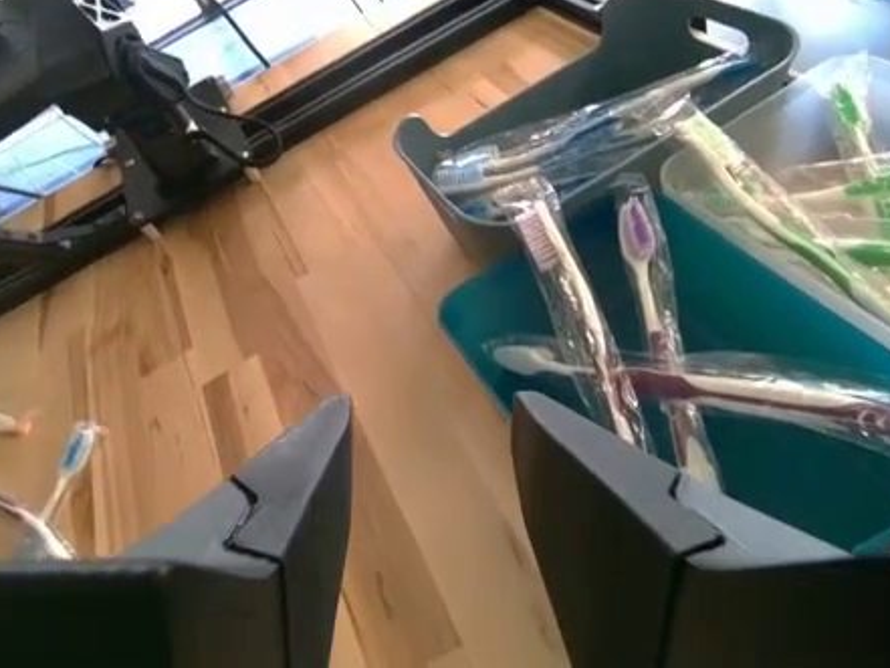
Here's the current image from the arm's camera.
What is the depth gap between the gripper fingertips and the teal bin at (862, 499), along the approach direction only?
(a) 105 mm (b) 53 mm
(a)
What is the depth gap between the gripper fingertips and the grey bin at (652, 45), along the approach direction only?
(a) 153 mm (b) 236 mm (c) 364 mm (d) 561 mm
(c)
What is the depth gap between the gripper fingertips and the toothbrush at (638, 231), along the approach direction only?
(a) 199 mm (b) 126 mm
(a)
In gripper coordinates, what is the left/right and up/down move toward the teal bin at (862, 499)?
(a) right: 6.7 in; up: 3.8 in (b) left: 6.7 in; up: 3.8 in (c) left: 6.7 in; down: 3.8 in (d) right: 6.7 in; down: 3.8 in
(d)
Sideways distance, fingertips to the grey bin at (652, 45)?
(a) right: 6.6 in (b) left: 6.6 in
(a)
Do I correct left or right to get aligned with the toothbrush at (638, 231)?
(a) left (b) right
(b)
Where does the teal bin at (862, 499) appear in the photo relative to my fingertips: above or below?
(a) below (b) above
(a)
